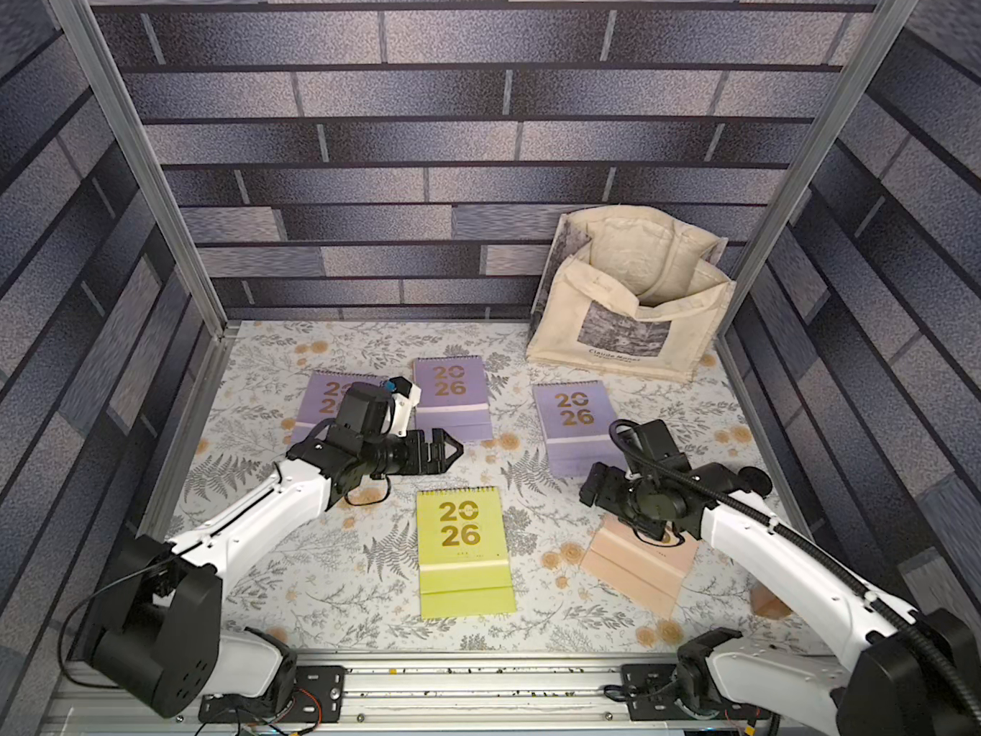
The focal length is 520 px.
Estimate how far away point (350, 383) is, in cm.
111.4
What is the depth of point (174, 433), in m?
1.100
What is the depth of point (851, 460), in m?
0.862
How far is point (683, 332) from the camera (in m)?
1.017
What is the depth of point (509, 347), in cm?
119.4
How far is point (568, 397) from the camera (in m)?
1.083
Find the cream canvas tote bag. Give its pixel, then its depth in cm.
(634, 288), 115.1 cm
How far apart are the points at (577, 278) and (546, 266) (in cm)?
15.1
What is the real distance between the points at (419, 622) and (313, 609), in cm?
17.1
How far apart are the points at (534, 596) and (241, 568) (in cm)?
52.6
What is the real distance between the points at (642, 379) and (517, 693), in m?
0.668
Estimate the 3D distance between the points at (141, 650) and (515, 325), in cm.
97.2
